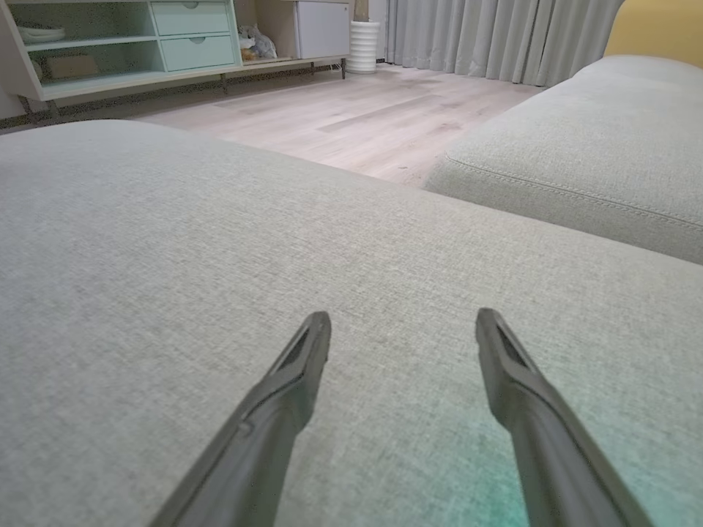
From the camera's point of view, which is nearer: the spot at pixel (657, 159) or the spot at pixel (264, 294)? Answer: the spot at pixel (264, 294)
How far apart are the spot at pixel (430, 137) and the spot at pixel (264, 294) in real space, point to point? Answer: 1682 mm
How much deeper does the spot at pixel (261, 28) sit in the image than the spot at pixel (430, 137)? Answer: 886 mm
More than 80 mm between the camera and the spot at pixel (346, 447)? (Y/N) Answer: Y
Which is nearer to the camera, would you say: the spot at pixel (264, 91) or the spot at pixel (679, 180)? Answer: the spot at pixel (679, 180)
In three-dimensional space, how far apart are the spot at pixel (346, 447) and the spot at pixel (264, 91)? Answer: 2654 mm
